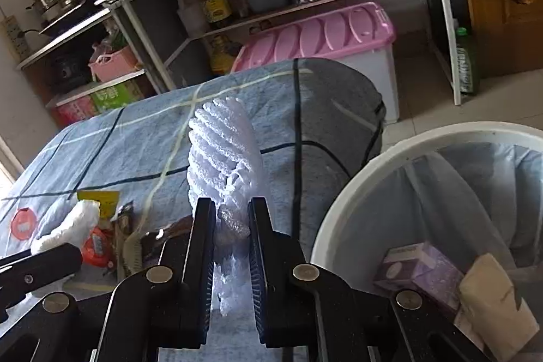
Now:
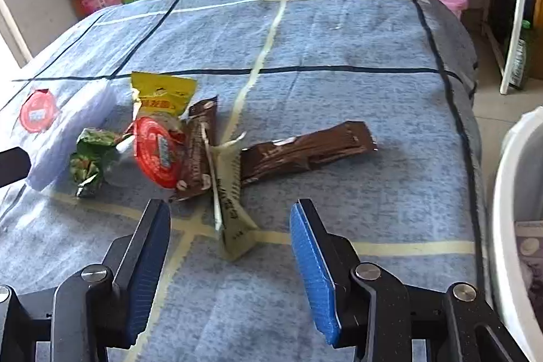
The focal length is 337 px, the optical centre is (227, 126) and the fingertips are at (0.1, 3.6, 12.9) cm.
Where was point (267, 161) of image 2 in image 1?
[158, 242]
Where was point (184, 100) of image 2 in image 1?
[112, 207]
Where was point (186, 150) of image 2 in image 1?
[114, 241]
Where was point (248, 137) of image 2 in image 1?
[150, 227]
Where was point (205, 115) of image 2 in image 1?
[126, 215]
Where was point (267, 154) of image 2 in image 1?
[158, 237]
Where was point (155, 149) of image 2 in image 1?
[91, 244]
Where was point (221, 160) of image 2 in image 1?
[126, 246]
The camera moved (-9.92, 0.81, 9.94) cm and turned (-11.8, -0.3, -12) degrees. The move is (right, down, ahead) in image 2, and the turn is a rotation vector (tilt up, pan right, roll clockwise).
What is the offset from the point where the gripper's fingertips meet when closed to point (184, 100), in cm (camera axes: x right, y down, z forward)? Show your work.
Match in image 1: (112, 207)
Lens distortion: too large to triangulate
Depth by eye ≈ 25.6 cm
Right of the camera = (x - centre x) × depth / focal length = (184 - 227) × 25.6 / 337 = -3.3 cm
Down from the camera = (y - centre y) × depth / focal length = (100 - 126) × 25.6 / 337 = -2.0 cm
Offset = (right, down, depth) - fingertips = (-3.3, -2.0, 25.6) - (0.1, 3.6, 12.9) = (-3.4, -5.6, 12.7) cm
Between the fingers? no
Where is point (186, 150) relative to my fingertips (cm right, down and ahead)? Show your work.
Match in image 1: (114, 241)
Lens distortion: too large to triangulate
Depth by eye ≈ 22.1 cm
Right of the camera = (x - centre x) × depth / focal length = (186 - 227) × 22.1 / 337 = -2.7 cm
Down from the camera = (y - centre y) × depth / focal length = (150 - 126) × 22.1 / 337 = 1.6 cm
Offset = (right, down, depth) - fingertips = (-2.7, 1.6, 22.1) - (0.1, 3.6, 12.9) = (-2.8, -2.0, 9.2) cm
Between the fingers? no
